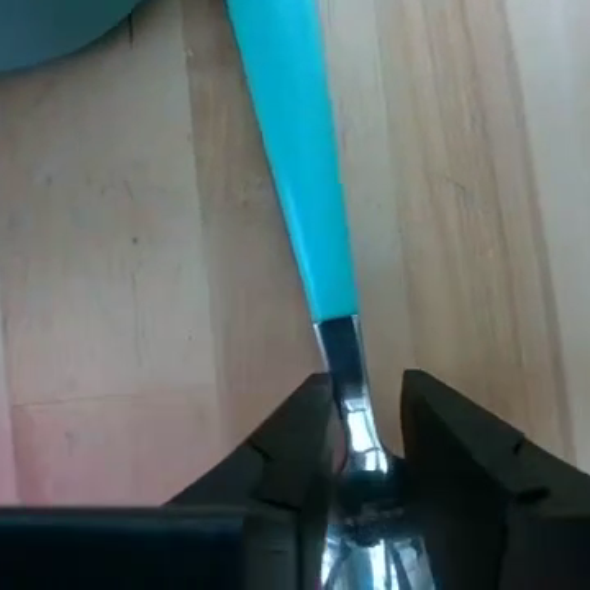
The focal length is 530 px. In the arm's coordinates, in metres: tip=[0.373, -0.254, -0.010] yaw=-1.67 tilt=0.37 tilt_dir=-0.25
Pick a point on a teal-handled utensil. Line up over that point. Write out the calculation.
Teal-handled utensil: at (289, 148)
Going straight down, the gripper lands at: (368, 392)
Gap right in the picture ≈ -0.017 m
Gap up in the picture ≈ 0.048 m
Picture right, in the arm's axes = (cos(yaw), sin(yaw)) = (cos(-1.67), sin(-1.67)) = (-0.099, -0.995)
Picture up, in the arm's axes = (-sin(yaw), cos(yaw)) = (0.995, -0.099)
Move = gap right × picture right + gap up × picture up = -0.017 × (-0.099, -0.995) + 0.048 × (0.995, -0.099) = (0.049, 0.012) m
New position = tip + move = (0.373, -0.254) + (0.049, 0.012) = (0.422, -0.242) m
Length of the move = √(0.049² + 0.012²) = 0.050 m
Already lined up (within 0.02 m)? 0.050 ≥ 0.02, so no
